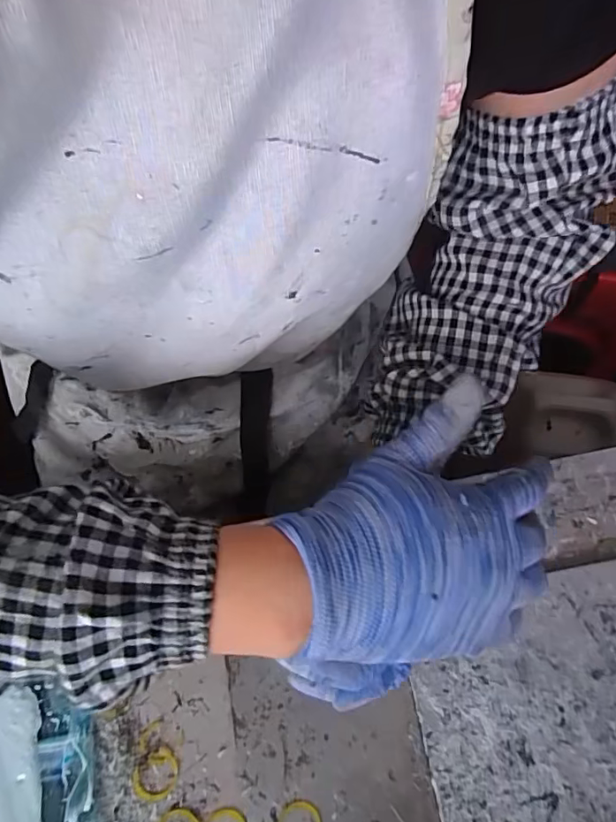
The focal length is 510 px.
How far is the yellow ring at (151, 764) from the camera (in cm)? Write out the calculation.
Edge pixels: (158, 747), (157, 801)
Actual size ≈ 3.5 cm
Size in the image = √((158 - 157)² + (801 - 747)²) = 54 px
Distance from the camera = focal length × actual size / size in the image = 510 × 3.5 / 54 = 33.1 cm
